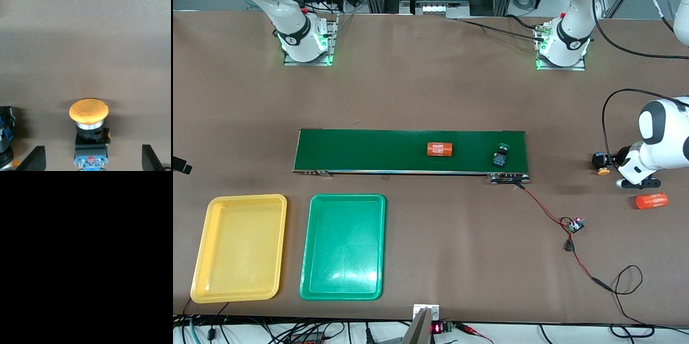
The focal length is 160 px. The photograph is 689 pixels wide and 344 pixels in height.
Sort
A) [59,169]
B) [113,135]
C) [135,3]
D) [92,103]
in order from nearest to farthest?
1. [135,3]
2. [92,103]
3. [113,135]
4. [59,169]

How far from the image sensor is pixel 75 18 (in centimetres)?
15.2

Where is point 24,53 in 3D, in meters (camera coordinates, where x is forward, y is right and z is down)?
(0.167, -0.059, -0.031)

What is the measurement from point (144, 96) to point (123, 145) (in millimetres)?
70

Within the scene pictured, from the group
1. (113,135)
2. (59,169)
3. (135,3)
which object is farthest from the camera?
(59,169)

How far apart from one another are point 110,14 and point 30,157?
139 mm

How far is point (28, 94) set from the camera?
18.3 cm

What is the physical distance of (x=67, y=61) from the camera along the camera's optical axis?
0.549 feet

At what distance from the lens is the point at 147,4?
144 mm

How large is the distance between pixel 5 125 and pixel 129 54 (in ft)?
0.478

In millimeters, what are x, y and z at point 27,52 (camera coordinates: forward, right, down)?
(166, -56, -32)

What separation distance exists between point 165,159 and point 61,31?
0.668 ft

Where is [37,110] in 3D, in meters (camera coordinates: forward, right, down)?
(0.189, -0.052, 0.028)

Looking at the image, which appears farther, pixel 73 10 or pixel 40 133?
pixel 40 133

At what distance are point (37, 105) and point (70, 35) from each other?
8.5 centimetres

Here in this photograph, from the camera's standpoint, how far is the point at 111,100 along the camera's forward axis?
0.181 meters

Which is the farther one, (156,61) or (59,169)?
(59,169)

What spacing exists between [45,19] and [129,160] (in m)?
0.193

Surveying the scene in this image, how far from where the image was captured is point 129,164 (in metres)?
0.212

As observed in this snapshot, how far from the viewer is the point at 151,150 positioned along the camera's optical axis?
0.435 ft

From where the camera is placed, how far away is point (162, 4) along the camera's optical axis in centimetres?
14.3

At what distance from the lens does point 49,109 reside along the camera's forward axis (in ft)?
0.617
